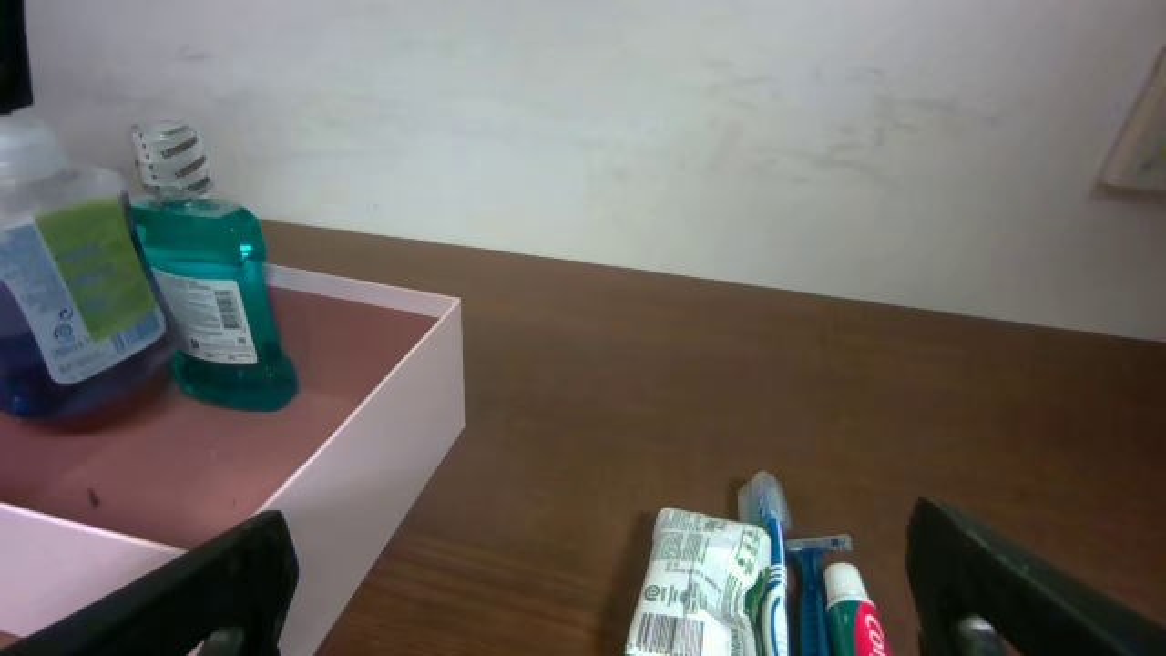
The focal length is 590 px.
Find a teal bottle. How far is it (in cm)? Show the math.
Pixel: (201, 234)
Endpoints: (170, 122), (245, 409)
Size in pixels = sqrt((245 - 170)^2 + (409 - 122)^2) = 297 px
Real size ≈ 17.2 cm
Depth = focal length * real size / size in pixels = 590 * 17.2 / 297 = 34.2 cm
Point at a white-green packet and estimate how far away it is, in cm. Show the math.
Pixel: (702, 591)
Endpoints: (645, 581), (759, 594)
Size in pixels = sqrt((759 - 645)^2 + (594 - 581)^2) = 115 px
Real size ≈ 5.1 cm
Depth = focal length * real size / size in pixels = 590 * 5.1 / 115 = 26.2 cm
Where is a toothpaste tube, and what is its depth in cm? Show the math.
Pixel: (851, 613)
Endpoints: (828, 613), (875, 608)
Size in pixels = sqrt((875 - 828)^2 + (613 - 608)^2) = 47 px
Real size ≈ 2.1 cm
Depth = focal length * real size / size in pixels = 590 * 2.1 / 47 = 26.4 cm
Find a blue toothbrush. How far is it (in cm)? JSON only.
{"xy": [762, 511], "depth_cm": 31.3}
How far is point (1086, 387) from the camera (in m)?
0.486
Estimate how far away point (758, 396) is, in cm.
43.9
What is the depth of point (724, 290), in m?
0.600
